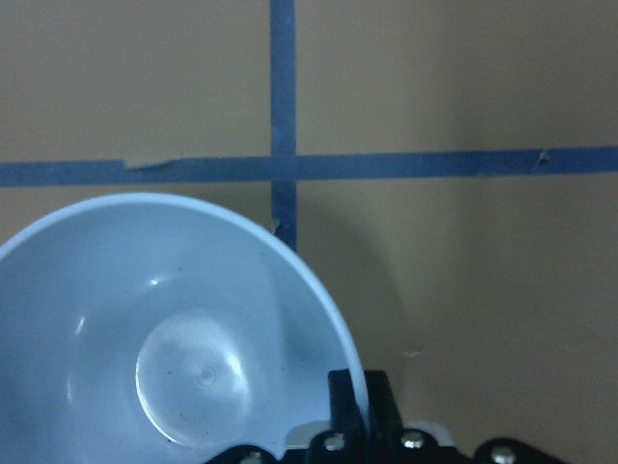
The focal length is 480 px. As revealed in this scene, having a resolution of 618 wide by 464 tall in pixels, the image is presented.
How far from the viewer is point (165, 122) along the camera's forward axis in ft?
0.648

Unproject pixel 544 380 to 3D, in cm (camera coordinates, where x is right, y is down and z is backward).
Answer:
(9.3, 5.9, -19.0)

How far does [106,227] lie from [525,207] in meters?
0.153

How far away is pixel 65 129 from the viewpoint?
7.88 inches

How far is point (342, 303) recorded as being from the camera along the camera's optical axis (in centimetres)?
19.4

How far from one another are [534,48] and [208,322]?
0.167 meters

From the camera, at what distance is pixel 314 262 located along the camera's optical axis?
0.638 feet

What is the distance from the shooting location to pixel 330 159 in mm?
194

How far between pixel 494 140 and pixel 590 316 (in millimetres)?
79

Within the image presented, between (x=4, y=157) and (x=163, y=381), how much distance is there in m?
0.113

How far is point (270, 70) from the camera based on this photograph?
195 millimetres

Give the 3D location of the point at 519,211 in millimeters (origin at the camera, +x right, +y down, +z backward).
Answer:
(83, -8, -189)

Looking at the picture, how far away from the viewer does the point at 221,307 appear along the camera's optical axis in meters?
0.185

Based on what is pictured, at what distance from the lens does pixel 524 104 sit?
0.619ft

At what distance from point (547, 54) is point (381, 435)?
157mm

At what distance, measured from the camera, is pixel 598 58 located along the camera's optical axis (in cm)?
18.7

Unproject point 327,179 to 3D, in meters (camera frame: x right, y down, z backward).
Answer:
(0.008, -0.021, -0.194)

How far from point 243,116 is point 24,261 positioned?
94mm
